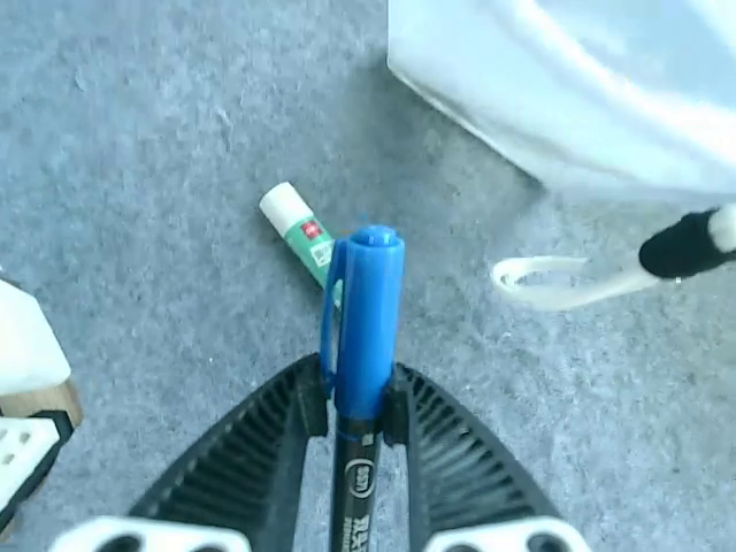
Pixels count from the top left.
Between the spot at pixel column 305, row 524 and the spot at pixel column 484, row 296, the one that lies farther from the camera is the spot at pixel column 484, row 296.
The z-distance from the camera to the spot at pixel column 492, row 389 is 272 mm.
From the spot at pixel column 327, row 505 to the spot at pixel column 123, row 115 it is 223 mm.
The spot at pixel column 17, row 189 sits 254 mm from the camera.
